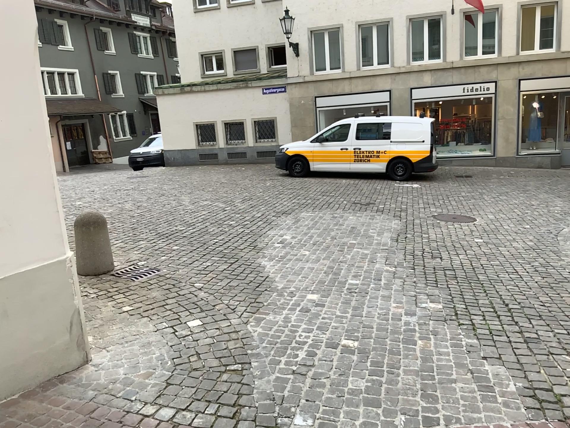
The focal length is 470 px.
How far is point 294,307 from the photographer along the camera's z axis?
420cm

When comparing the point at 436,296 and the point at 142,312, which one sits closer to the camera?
the point at 142,312

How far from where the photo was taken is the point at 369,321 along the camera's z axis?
3914 mm

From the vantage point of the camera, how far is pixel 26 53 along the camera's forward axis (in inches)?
111

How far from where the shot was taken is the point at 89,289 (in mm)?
4742

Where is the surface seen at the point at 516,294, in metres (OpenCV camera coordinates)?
(2.26, 0.76, 4.53)

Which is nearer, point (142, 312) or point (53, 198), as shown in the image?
point (53, 198)

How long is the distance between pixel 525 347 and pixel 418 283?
4.98 feet

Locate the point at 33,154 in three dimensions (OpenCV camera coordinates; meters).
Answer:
(-1.48, -0.36, 2.85)

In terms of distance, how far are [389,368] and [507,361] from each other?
2.69 ft

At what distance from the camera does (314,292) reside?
4.60m

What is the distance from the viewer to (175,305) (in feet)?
14.0

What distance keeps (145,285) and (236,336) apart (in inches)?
63.3

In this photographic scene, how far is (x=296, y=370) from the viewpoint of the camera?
3115 mm

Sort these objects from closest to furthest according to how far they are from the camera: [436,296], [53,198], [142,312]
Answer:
1. [53,198]
2. [142,312]
3. [436,296]

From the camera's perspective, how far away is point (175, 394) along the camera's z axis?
284cm

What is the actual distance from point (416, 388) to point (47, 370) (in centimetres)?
232

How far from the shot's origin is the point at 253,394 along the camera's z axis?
284 cm

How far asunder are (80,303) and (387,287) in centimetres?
287

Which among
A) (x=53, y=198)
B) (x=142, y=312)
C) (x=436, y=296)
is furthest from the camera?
(x=436, y=296)

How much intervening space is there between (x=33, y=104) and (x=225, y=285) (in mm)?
2563

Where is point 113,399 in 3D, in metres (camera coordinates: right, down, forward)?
(-0.99, 1.09, 2.81)
